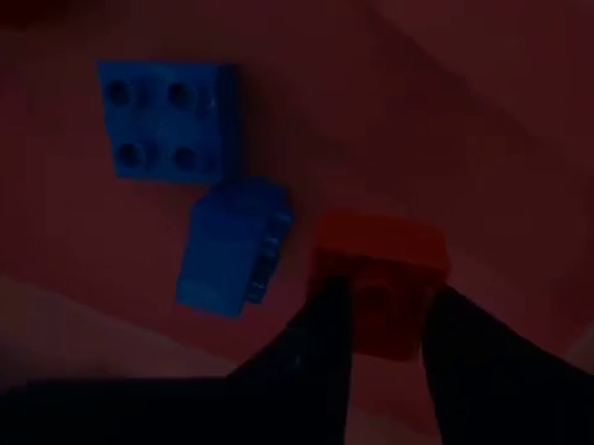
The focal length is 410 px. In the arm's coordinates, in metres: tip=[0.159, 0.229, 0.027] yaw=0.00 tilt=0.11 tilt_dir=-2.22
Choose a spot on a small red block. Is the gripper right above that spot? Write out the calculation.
Small red block: pixel (376, 266)
Spot straight below the gripper: (388, 290)
Offset right in the image ≈ -0.004 m
Offset up in the image ≈ 0.013 m
Image right, in the arm's axes = (cos(yaw), sin(yaw)) = (cos(0.00), sin(0.00)) = (1.000, 0.000)
Image up, in the arm's axes = (-sin(yaw), cos(yaw)) = (0.000, 1.000)
Move = offset right × image right + offset up × image up = -0.004 × (1.000, 0.000) + 0.013 × (0.000, 1.000) = (-0.004, 0.013) m
New position = tip + move = (0.159, 0.229) + (-0.004, 0.013) = (0.155, 0.242) m
Distance to move = √((-0.004)² + 0.013²) = 0.014 m
Lined up (within 0.02 m)? 0.014 < 0.02, so yes
